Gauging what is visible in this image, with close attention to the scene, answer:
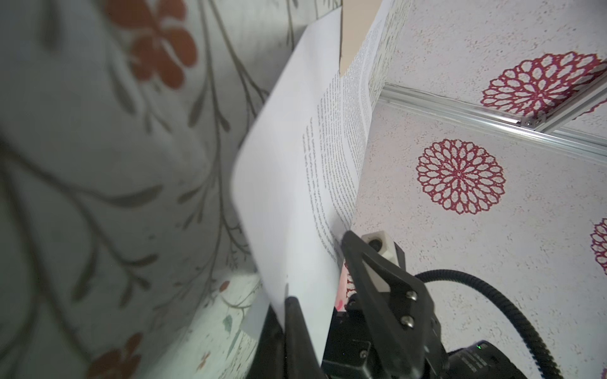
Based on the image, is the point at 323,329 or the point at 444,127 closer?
the point at 323,329

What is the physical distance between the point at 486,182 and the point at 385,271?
60.9 cm

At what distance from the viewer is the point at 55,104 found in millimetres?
28

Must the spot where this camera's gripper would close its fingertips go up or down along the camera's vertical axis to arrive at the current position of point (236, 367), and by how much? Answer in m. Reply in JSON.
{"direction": "down", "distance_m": 0.104}

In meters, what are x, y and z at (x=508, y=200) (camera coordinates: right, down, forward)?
(0.558, 0.030, 0.529)

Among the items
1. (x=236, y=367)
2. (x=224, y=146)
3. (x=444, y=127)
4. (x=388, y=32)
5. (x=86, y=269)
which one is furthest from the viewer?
(x=444, y=127)

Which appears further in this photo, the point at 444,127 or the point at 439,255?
the point at 444,127

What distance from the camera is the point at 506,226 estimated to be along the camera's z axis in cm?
51.1

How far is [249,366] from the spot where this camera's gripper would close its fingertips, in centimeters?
3.8

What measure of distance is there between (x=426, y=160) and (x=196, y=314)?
0.684 m

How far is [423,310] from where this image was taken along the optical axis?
0.468 ft

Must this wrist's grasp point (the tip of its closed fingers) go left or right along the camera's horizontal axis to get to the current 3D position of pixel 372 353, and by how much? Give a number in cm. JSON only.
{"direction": "right", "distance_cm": 6.2}

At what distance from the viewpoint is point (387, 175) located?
1.977 feet

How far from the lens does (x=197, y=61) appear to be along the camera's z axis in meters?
0.044

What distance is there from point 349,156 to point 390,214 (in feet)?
1.468

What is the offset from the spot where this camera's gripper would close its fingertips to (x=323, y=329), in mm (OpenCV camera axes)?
(25, 36, 44)

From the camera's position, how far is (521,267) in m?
0.480

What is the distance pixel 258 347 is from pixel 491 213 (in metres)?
0.696

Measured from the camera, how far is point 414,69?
1.936 ft

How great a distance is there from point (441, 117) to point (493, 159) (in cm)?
16.8

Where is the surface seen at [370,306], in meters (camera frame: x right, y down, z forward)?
(0.052, 0.069, 0.130)

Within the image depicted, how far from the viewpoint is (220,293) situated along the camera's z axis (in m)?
0.098

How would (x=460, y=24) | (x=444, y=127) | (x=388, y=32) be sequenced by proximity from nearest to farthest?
(x=388, y=32) → (x=460, y=24) → (x=444, y=127)

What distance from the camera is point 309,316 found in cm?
12.0

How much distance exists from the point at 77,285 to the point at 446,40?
71.6 centimetres

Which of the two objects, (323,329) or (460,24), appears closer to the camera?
(323,329)

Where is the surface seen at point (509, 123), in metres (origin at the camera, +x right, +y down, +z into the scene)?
(0.598, -0.159, 0.564)
